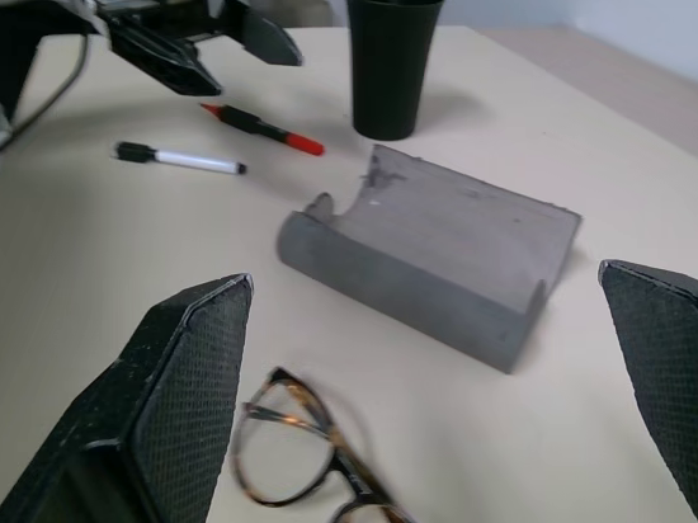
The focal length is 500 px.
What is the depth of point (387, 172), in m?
0.372
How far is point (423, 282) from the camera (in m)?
0.256
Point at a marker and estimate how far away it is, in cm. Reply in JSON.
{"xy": [127, 151], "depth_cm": 38.7}
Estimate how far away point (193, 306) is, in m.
0.076
